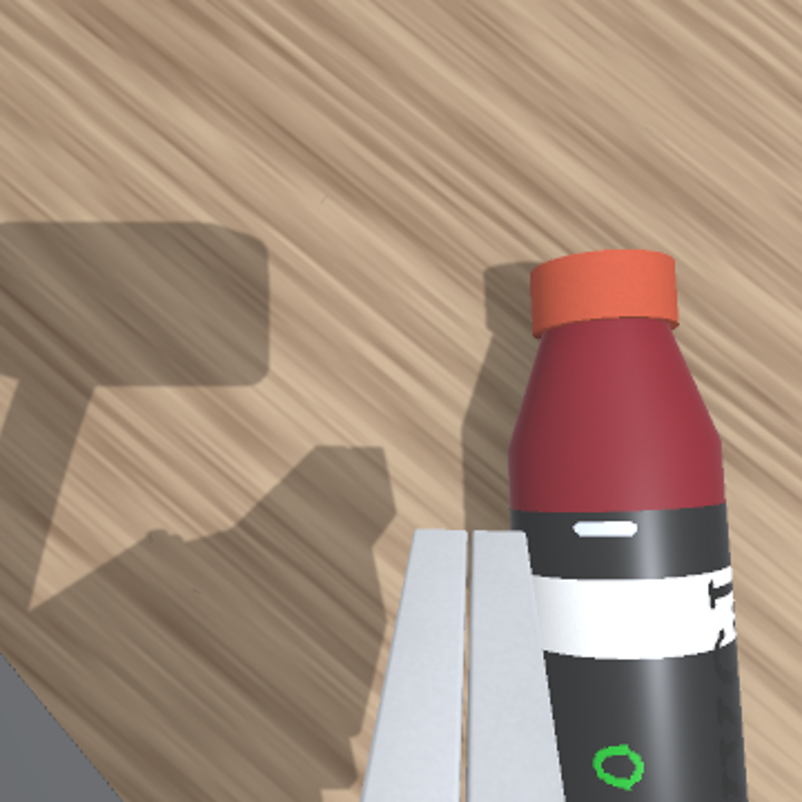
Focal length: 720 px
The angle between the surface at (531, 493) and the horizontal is 60°.
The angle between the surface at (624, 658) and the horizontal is 12°.
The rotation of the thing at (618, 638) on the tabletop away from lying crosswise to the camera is 88°.
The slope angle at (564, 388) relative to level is 44°.
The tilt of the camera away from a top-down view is 7°.
